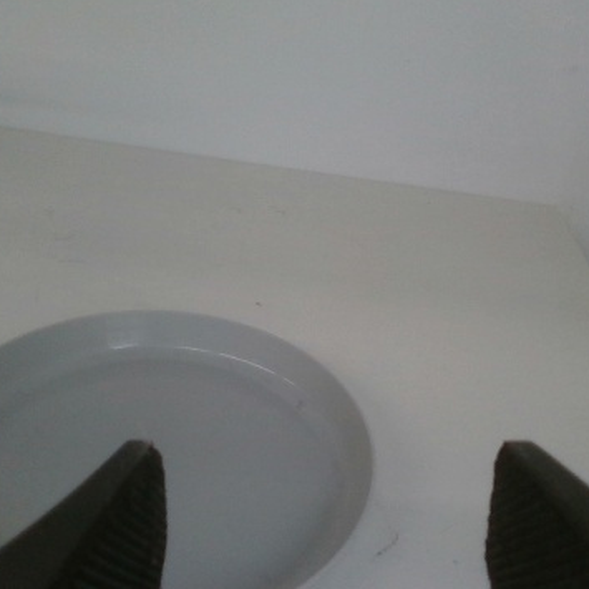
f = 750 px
How big is the gap between the gripper tips and the light grey bowl located at x=181, y=380, in cm? Round it. Format: JSON
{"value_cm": 26}
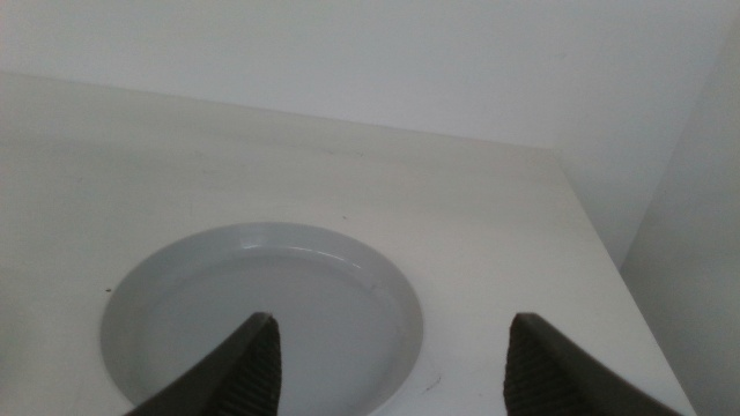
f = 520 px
How big is the gap between the gripper tips and the light grey bowl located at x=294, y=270, in cm? Round it. Format: JSON
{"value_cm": 26}
